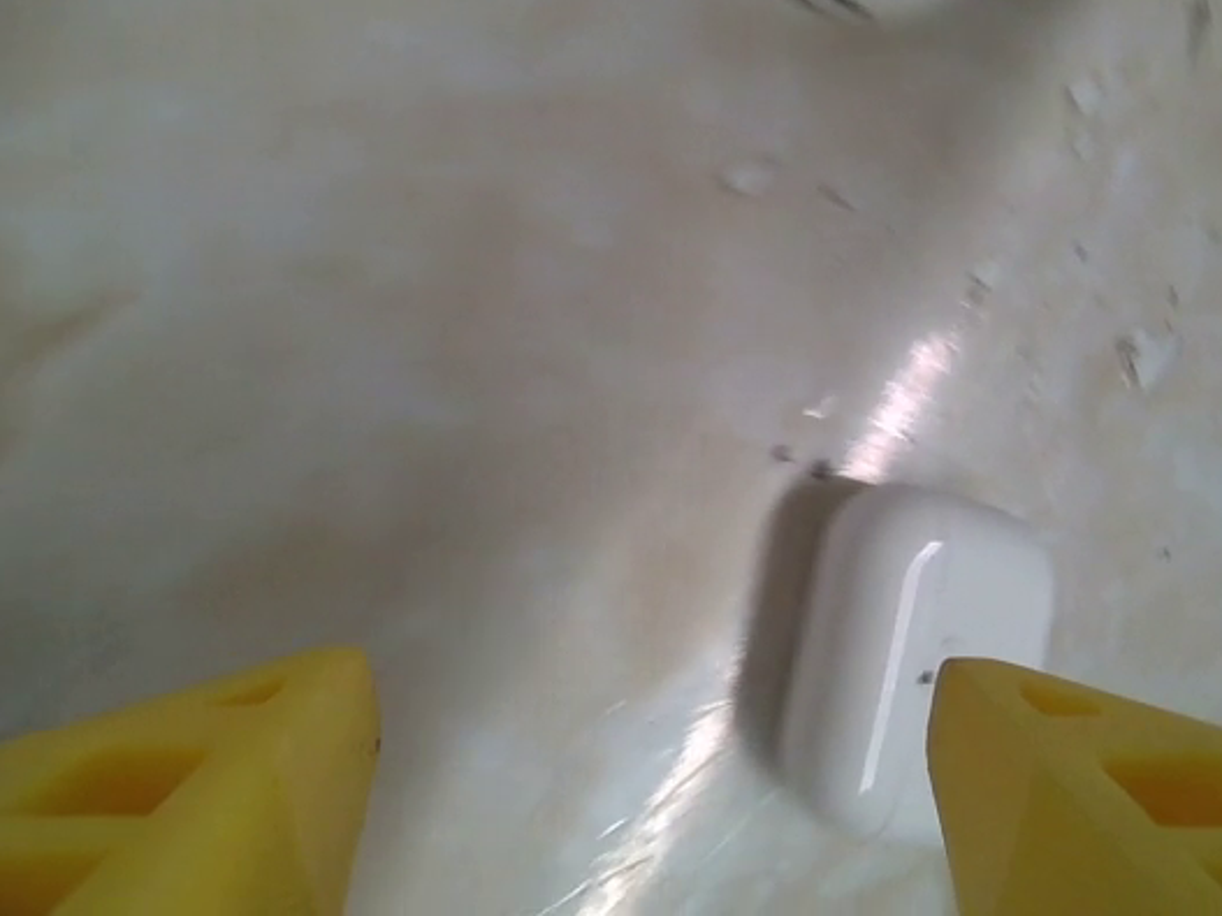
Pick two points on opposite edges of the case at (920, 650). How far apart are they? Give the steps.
Real size ≈ 5.7 cm
Opposite edges: (879, 832), (955, 498)
Size in pixels = sqrt((955 - 879)^2 + (832 - 498)^2) = 343 px
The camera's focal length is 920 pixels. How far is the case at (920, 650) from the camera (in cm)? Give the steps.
Distance = focal length * real size / size in pixels = 920 * 5.7 / 343 = 15.3 cm
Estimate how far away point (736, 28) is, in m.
0.170
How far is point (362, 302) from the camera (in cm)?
14.7
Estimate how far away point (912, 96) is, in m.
0.181
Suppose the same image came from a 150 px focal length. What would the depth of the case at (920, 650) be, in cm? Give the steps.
Distance = focal length * real size / size in pixels = 150 * 5.7 / 343 = 2.5 cm
